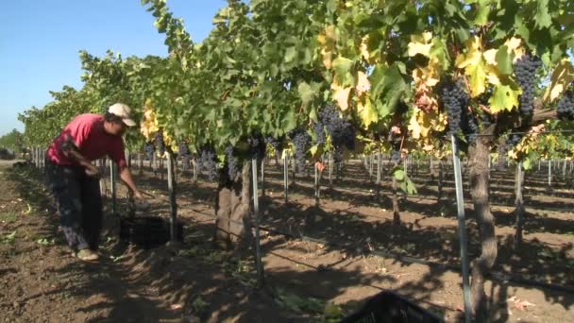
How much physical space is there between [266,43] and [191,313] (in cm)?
226

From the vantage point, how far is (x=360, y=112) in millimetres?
2979

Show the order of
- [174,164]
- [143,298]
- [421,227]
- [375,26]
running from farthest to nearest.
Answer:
[421,227], [174,164], [143,298], [375,26]

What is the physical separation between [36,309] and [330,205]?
1030cm

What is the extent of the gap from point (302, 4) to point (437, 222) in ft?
27.9

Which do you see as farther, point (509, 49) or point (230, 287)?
point (230, 287)

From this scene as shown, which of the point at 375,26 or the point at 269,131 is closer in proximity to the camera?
the point at 375,26

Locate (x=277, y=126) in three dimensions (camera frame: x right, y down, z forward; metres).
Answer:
(-0.08, -0.29, 4.19)

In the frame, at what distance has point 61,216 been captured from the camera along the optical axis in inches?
187

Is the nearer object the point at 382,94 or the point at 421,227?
the point at 382,94

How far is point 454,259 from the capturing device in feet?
24.6

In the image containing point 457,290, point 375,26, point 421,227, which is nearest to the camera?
point 375,26

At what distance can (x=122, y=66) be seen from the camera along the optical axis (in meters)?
7.67

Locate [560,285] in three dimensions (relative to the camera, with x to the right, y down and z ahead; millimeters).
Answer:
(3123, 1418, 5898)

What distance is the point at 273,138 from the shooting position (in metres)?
5.01

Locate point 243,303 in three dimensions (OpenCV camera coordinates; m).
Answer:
(-0.37, 1.19, 4.34)

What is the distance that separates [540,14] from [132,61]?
6.14 meters

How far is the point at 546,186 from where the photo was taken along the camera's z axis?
20969mm

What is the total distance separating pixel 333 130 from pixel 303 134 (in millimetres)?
990

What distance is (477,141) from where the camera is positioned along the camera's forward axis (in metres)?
3.21

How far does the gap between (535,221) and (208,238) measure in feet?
24.4

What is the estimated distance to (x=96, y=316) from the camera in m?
3.67

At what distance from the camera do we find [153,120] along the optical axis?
23.8ft
